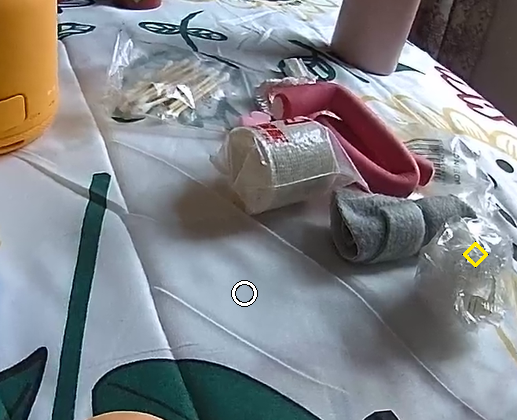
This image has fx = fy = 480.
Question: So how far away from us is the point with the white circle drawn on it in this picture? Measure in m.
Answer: Estimated at 0.174 m.

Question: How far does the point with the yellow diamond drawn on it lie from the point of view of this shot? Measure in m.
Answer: About 0.176 m.

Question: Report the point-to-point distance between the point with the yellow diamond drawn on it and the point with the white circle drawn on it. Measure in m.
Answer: ~0.092 m

